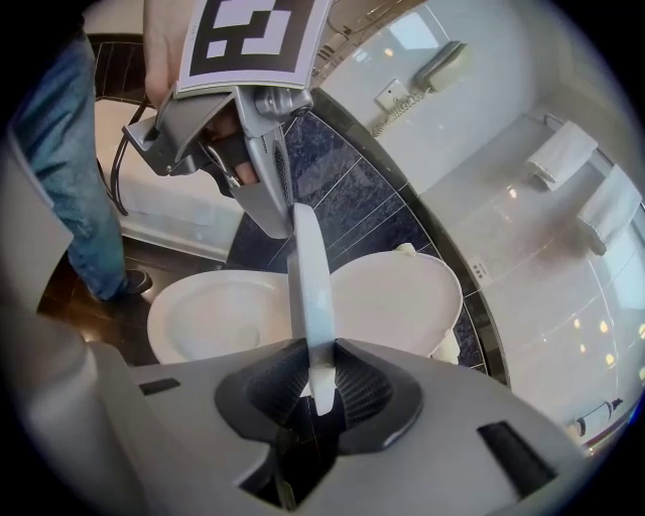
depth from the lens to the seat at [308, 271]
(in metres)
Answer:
0.109
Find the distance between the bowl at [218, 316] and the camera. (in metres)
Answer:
0.450
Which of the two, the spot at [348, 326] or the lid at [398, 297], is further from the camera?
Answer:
spot at [348, 326]
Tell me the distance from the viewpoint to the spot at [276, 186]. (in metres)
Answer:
0.114
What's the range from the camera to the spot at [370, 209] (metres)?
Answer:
0.642
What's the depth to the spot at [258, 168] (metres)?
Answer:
0.089
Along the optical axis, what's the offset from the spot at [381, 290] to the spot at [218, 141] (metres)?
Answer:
-0.352
